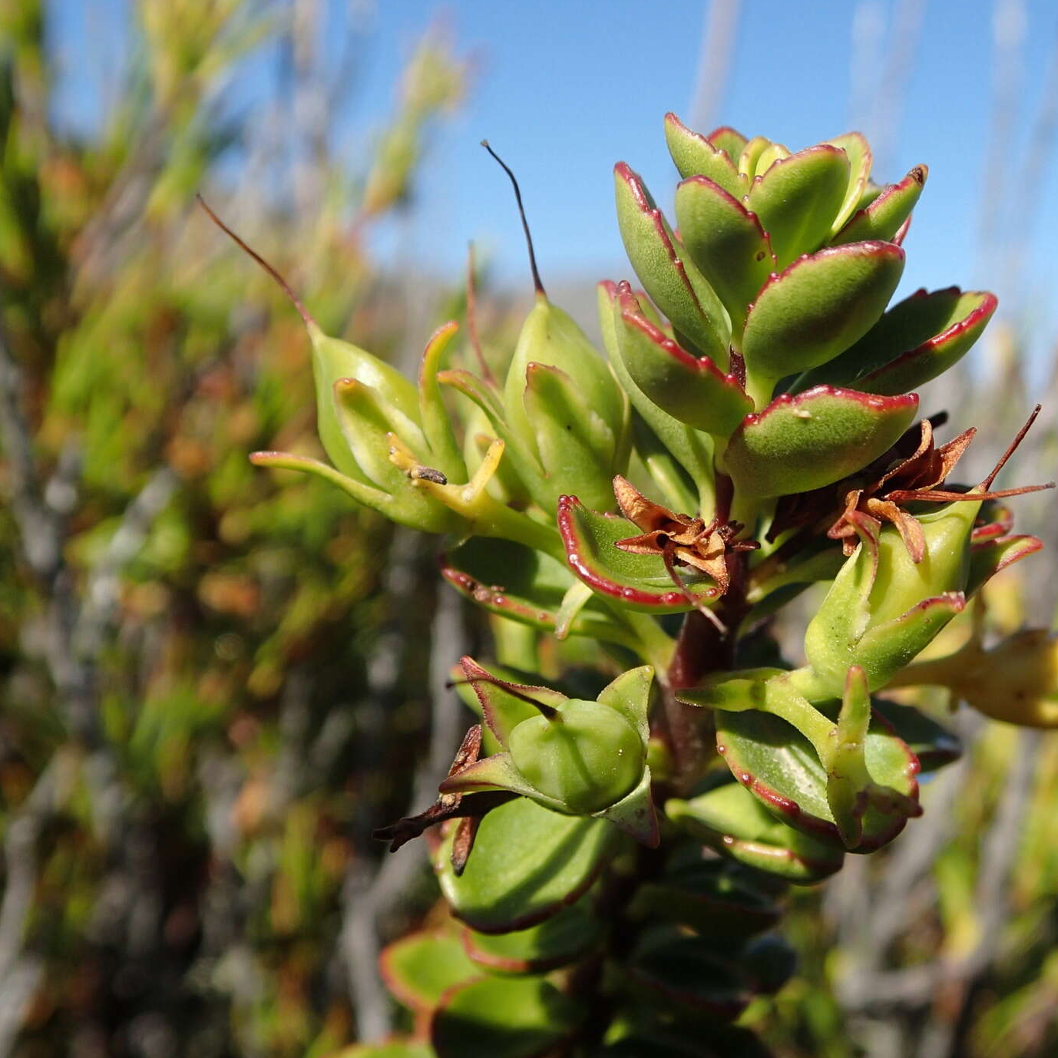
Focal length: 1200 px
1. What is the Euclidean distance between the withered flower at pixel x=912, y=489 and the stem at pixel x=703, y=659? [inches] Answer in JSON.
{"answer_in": 0.6}
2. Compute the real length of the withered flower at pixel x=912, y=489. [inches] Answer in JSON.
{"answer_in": 0.5}
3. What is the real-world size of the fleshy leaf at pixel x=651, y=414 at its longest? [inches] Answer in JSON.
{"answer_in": 0.5}
